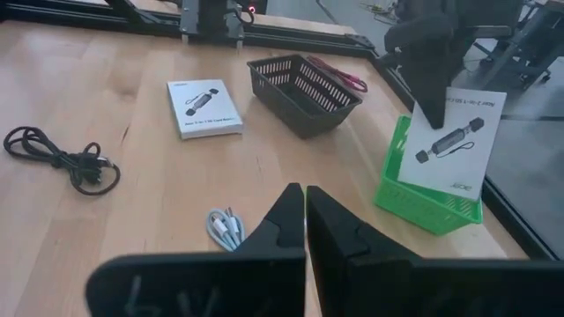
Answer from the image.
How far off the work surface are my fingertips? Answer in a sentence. The fingertips are 18.2 cm off the work surface.
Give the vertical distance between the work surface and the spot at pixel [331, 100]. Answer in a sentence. Relative to the work surface, the height of the spot at pixel [331, 100] is 2.6 cm.
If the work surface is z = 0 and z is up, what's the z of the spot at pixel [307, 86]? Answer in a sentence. Measured up from the work surface, the spot at pixel [307, 86] is at 1.8 cm.
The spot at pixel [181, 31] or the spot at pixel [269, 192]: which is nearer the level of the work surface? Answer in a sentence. Of the spot at pixel [181, 31] and the spot at pixel [269, 192], the spot at pixel [269, 192] is lower.
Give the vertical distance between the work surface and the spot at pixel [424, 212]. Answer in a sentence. Measured up from the work surface, the spot at pixel [424, 212] is at 3.2 cm.
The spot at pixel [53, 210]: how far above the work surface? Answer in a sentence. The spot at pixel [53, 210] is 0.0 cm above the work surface.
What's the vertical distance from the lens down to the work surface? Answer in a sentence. The lens's height over the work surface is 26.8 cm.
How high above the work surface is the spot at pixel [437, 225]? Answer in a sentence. Relative to the work surface, the height of the spot at pixel [437, 225] is 2.1 cm.
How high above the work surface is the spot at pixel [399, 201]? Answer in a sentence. Relative to the work surface, the height of the spot at pixel [399, 201] is 3.0 cm.
